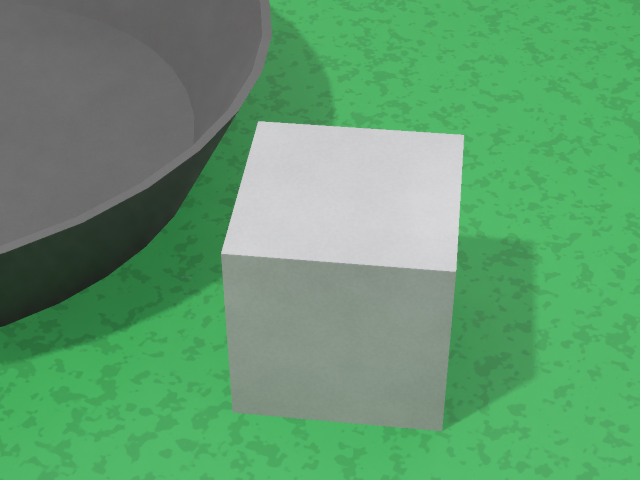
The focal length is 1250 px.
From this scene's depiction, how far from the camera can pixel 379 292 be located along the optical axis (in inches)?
11.49

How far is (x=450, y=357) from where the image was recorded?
0.340m

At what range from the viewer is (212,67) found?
0.420 m

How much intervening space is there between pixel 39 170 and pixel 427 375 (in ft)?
0.521

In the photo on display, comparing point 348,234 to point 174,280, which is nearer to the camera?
point 348,234

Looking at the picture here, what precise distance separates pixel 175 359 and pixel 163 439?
0.029 meters

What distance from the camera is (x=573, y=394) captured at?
32.9 cm

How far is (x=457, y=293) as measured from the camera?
1.181ft

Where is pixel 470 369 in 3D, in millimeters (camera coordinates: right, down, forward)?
(41, 35, 337)

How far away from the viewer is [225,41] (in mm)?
416

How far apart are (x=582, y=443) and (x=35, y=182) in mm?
189

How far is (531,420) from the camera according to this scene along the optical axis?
32.3 cm

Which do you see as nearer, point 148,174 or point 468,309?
point 468,309

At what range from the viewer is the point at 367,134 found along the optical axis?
327 mm

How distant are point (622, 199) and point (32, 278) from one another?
0.184m

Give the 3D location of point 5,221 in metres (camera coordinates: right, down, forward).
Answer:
(-0.096, -0.006, 0.380)
